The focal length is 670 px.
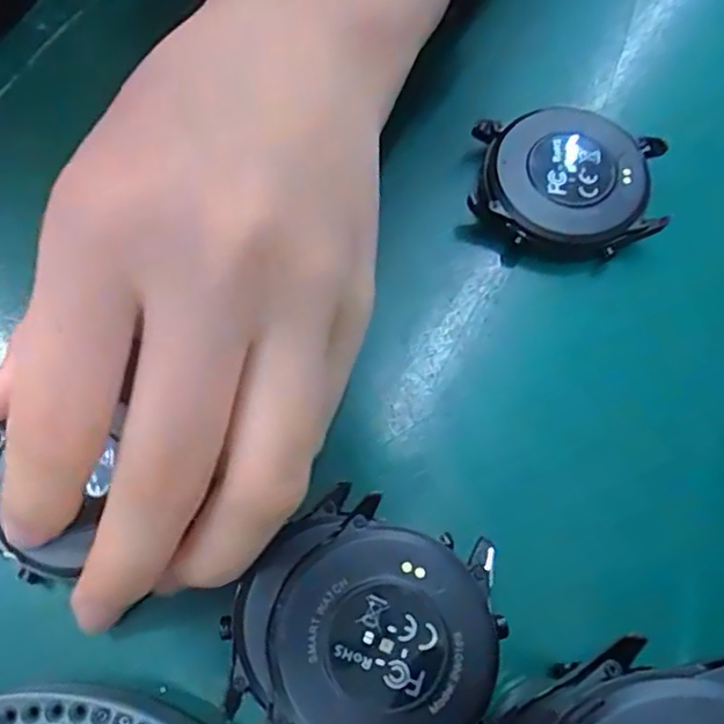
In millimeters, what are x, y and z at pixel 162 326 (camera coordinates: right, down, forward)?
(-35, -6, 117)

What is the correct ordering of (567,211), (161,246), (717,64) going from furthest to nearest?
(717,64) → (567,211) → (161,246)

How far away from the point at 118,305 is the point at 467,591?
8.6cm

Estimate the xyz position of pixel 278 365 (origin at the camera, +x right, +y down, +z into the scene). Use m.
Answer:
(-0.016, 0.001, 0.126)

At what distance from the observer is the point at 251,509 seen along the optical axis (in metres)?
0.127

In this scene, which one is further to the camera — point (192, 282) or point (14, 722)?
point (14, 722)

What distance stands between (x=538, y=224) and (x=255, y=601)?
0.394 feet

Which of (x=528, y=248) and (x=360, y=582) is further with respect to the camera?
(x=528, y=248)

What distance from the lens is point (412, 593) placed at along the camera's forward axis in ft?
0.430

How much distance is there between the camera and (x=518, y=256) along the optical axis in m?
0.195

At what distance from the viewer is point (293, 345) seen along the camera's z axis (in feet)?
0.419

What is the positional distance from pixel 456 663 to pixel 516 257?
0.114m

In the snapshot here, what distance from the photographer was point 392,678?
0.125 m

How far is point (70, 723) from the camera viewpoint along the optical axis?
138 millimetres

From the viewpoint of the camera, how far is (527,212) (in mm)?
186

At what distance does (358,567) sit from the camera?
133mm

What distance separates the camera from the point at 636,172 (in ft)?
0.636

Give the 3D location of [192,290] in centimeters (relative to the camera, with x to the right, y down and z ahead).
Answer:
(-2.9, -1.2, 11.6)

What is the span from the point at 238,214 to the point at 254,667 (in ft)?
0.294

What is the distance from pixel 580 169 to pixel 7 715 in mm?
195

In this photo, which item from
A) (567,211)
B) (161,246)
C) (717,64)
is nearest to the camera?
(161,246)

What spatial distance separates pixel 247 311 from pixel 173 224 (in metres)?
0.020

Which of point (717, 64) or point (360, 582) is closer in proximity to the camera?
point (360, 582)
